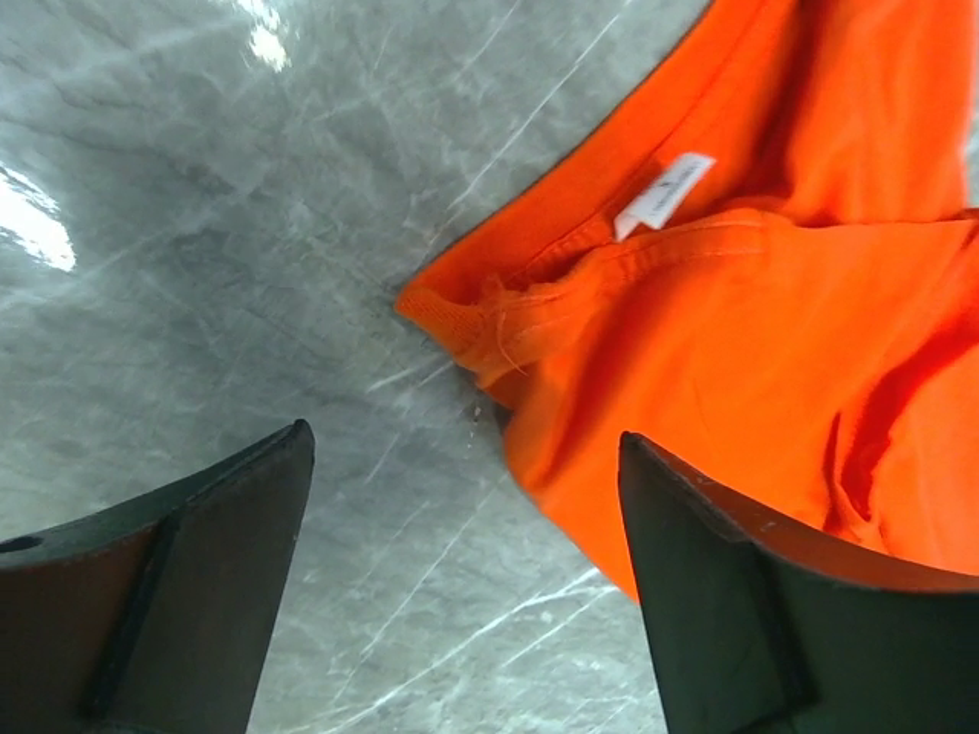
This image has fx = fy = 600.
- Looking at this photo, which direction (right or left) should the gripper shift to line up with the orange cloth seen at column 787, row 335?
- Right.
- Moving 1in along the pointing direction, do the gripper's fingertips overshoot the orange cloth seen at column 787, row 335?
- No.
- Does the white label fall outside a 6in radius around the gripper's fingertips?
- No.
